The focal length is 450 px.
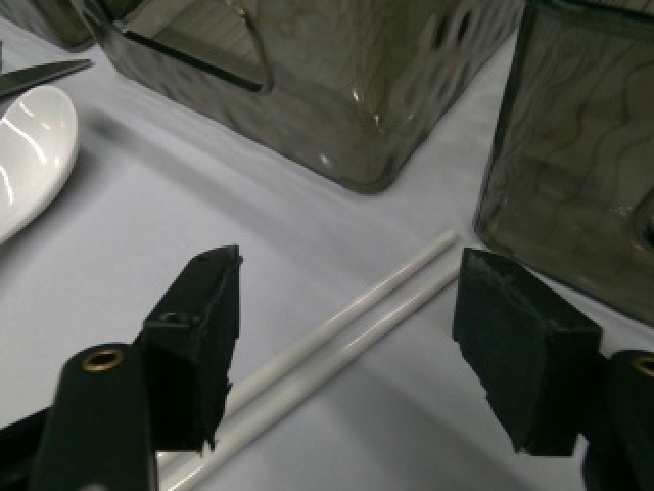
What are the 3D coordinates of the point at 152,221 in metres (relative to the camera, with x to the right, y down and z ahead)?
(-0.063, -0.008, 0.157)

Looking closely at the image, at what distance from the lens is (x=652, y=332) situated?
4.54 inches

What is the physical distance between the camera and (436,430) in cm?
11.1

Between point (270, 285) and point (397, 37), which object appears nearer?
point (397, 37)

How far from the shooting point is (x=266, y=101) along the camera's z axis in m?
0.139

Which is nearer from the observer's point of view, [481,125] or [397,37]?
[397,37]

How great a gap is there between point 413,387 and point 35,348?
0.389 ft

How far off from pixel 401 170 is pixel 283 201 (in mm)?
42

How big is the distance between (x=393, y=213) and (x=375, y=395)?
5.7 cm

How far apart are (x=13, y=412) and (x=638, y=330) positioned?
0.175 meters

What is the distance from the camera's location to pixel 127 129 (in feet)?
0.602

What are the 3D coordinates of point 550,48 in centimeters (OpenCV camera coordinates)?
(3.8, -3.3, 7.7)

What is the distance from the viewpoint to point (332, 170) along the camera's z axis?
0.484ft

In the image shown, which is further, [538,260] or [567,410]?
[538,260]

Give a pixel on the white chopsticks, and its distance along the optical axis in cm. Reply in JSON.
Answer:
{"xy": [348, 318], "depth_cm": 12.8}

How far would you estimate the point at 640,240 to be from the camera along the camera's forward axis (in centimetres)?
9.5

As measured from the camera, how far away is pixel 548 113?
8.7 centimetres

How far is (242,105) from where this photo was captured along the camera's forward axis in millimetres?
151
